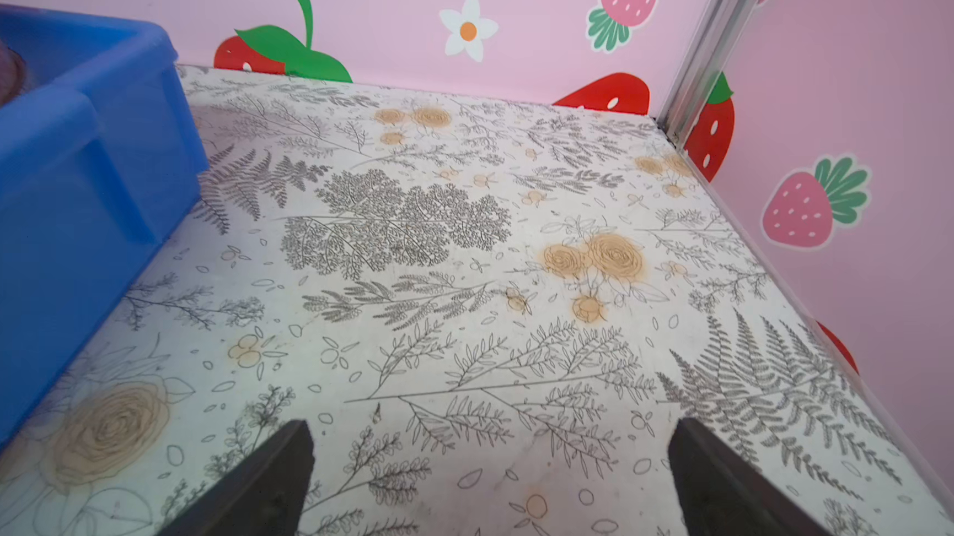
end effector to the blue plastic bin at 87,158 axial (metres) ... 0.091
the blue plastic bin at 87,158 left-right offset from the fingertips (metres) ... left by 0.166
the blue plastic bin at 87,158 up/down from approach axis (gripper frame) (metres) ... up by 0.043
